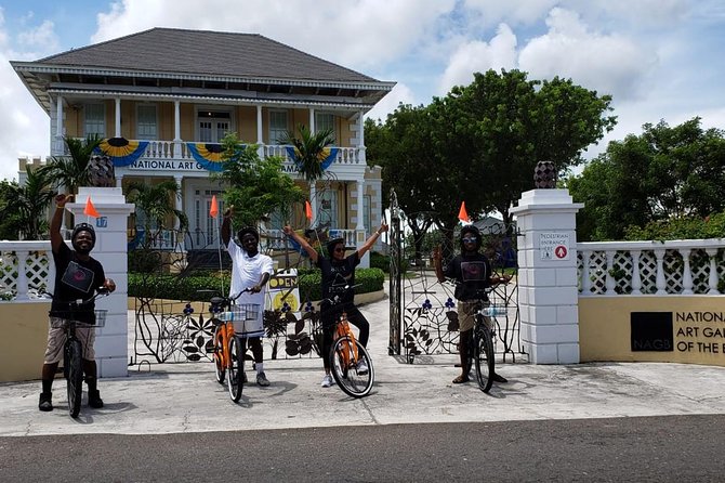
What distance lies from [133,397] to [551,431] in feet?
13.9

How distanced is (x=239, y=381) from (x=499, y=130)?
2673cm

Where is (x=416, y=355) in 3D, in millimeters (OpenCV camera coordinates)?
(748, 1595, 9805)

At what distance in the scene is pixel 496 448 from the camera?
5.30 m

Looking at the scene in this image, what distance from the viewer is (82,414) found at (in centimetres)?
660

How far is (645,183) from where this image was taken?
891 inches

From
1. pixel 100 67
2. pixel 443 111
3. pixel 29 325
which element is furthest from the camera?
pixel 443 111

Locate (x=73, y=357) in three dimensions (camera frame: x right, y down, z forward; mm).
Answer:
(-2641, 1061, 6402)

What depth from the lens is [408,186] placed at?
37.7m

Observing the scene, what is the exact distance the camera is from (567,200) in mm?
9047

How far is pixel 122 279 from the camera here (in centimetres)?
833

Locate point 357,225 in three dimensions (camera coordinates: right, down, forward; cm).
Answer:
(-20, -64, 2847)

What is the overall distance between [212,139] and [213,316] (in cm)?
2098

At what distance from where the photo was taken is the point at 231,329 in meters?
7.39

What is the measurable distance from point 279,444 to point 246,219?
48.4 feet

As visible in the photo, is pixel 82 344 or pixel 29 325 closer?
pixel 82 344

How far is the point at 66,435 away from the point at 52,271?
3009 mm

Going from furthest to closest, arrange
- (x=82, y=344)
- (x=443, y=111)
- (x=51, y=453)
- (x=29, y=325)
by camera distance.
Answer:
(x=443, y=111) → (x=29, y=325) → (x=82, y=344) → (x=51, y=453)

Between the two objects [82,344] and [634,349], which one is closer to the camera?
[82,344]

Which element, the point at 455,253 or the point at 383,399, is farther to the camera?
the point at 455,253

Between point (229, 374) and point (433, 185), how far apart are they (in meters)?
30.5

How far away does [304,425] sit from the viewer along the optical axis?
616cm

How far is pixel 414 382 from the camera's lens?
802 cm
